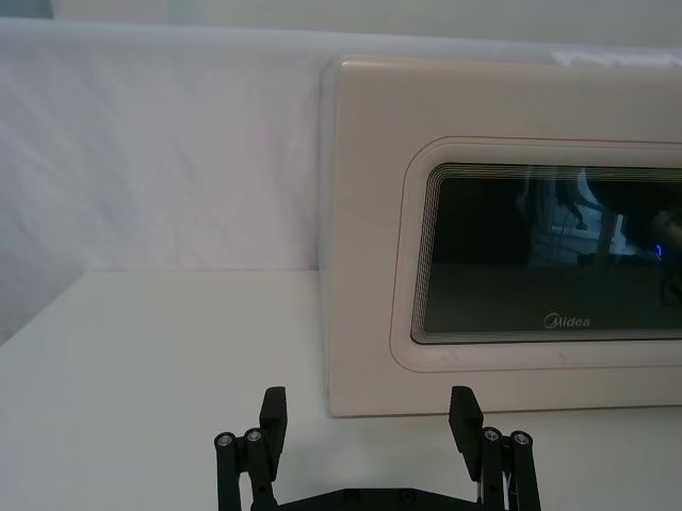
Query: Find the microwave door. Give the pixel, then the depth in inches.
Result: (512, 267), 10.7 inches
